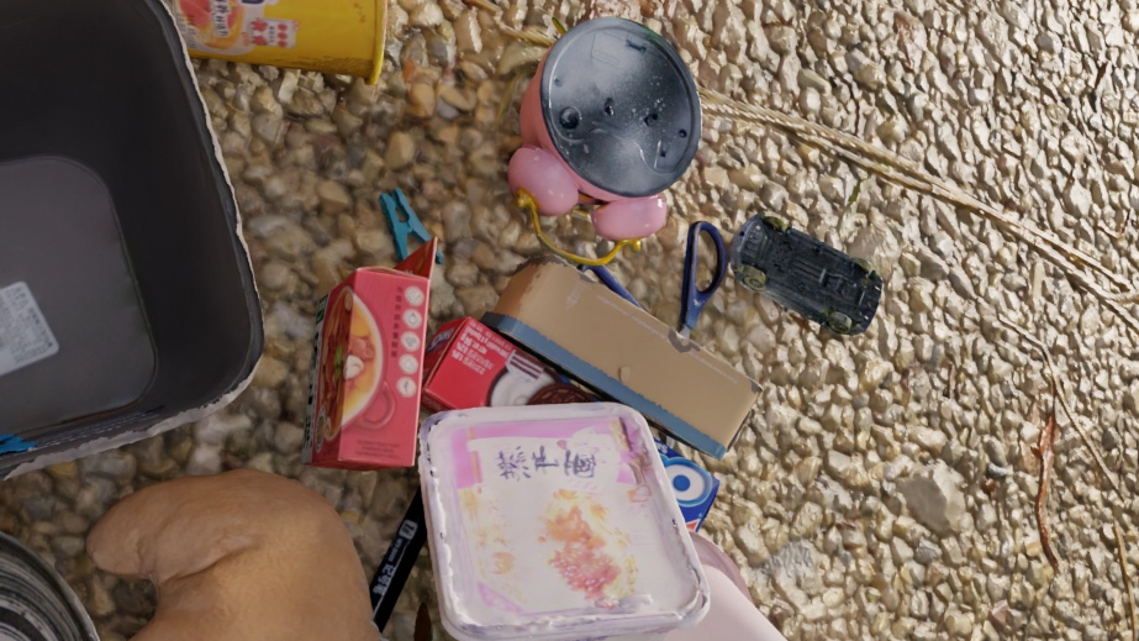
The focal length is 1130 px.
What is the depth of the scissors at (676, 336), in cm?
78.7
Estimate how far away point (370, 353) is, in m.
0.623
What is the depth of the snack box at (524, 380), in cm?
72.5
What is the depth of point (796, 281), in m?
0.802
